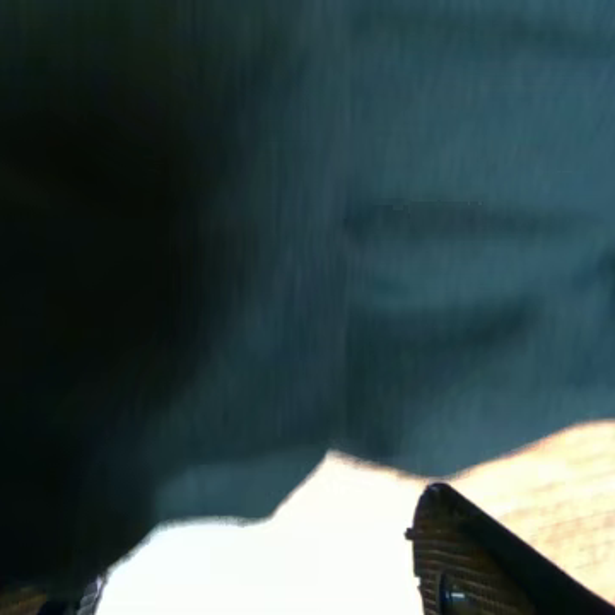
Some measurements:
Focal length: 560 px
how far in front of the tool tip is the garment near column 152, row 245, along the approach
~3.6 centimetres
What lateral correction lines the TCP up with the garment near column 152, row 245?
2.2 centimetres left
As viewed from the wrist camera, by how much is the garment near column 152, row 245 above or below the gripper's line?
3.4 centimetres up
